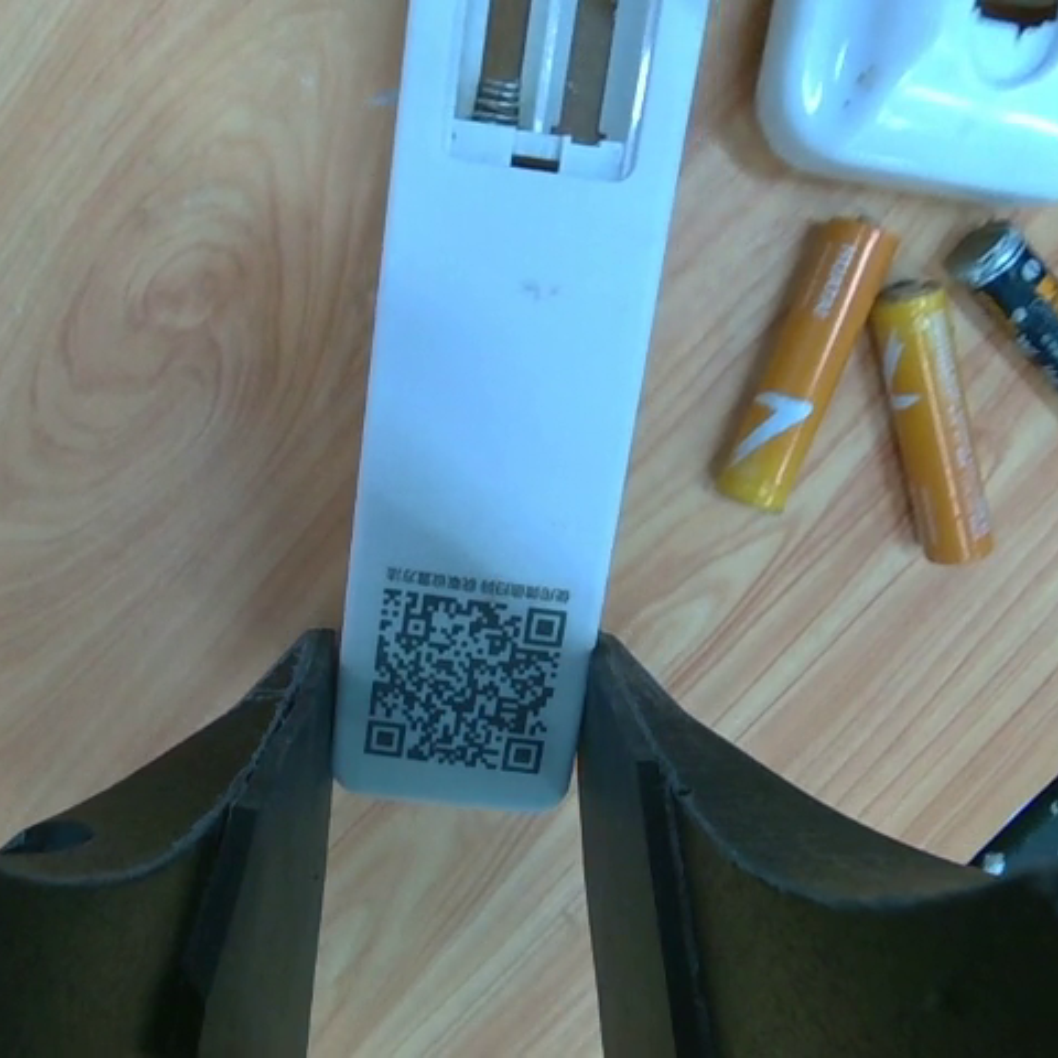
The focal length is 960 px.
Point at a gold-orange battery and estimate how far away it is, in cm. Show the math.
Pixel: (851, 247)
Endpoints: (750, 503), (864, 219)
Span in pixels = sqrt((864 - 750)^2 + (503 - 219)^2) = 306 px
Actual span: about 4.3 cm
Distance from the camera = focal length * actual span / span in pixels = 960 * 4.3 / 306 = 13.5 cm
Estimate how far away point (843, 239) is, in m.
0.135
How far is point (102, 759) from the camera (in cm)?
15.5
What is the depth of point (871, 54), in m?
0.117
